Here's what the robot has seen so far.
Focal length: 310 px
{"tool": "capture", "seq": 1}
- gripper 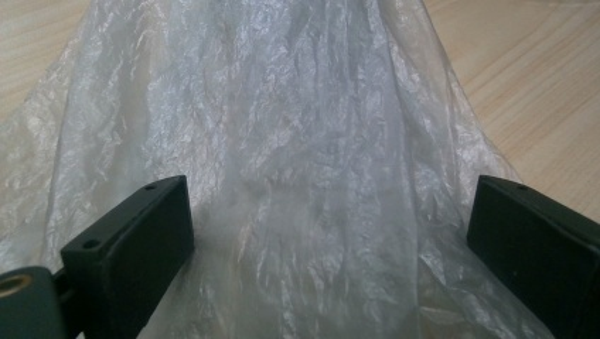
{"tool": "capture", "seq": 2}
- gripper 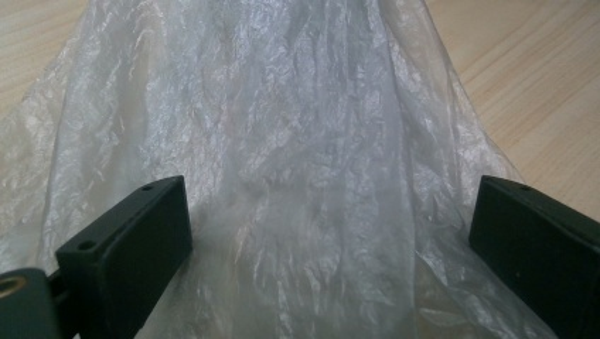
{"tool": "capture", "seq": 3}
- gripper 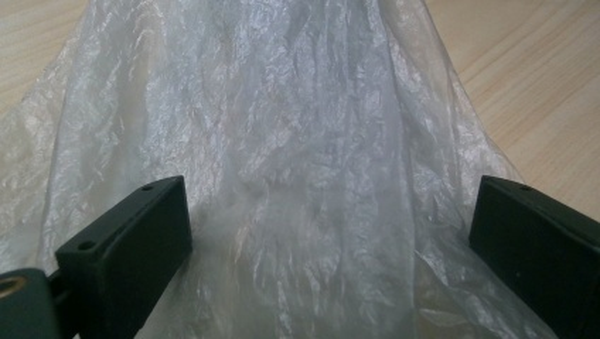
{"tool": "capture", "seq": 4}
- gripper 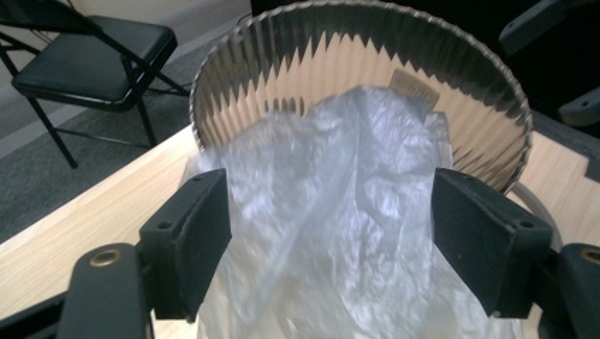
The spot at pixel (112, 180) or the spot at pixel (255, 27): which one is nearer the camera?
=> the spot at pixel (255, 27)
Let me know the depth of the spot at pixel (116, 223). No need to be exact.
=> 41 cm
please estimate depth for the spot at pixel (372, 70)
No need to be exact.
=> 28 cm
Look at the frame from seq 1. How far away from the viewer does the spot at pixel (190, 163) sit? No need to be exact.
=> 11 cm
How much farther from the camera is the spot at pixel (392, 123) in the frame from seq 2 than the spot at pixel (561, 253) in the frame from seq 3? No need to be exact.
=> 6 cm
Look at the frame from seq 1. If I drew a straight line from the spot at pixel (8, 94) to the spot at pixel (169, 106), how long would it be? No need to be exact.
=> 7 cm
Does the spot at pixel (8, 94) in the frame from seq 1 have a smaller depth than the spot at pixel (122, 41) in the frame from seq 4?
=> yes
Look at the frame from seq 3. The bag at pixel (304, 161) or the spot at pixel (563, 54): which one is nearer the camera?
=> the bag at pixel (304, 161)
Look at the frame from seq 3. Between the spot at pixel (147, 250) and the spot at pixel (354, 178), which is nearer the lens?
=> the spot at pixel (147, 250)
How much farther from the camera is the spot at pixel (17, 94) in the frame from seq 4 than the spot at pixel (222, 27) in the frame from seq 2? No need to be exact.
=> 124 cm
